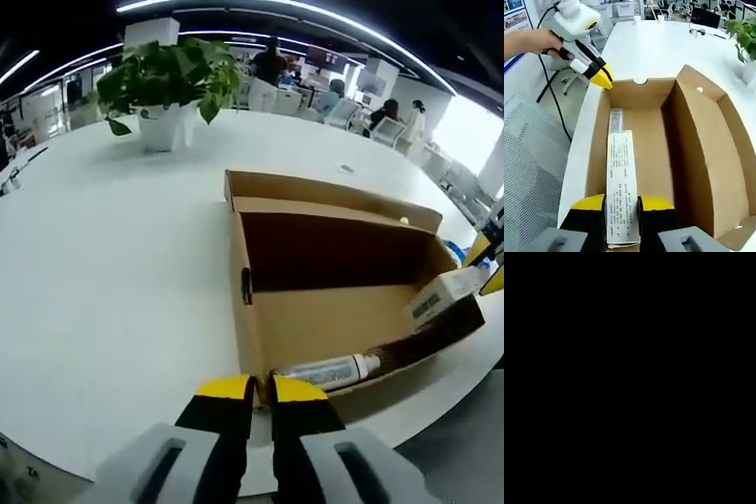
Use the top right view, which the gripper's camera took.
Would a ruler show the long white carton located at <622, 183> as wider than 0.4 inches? Yes
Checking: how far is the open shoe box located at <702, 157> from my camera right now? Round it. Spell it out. Seven inches
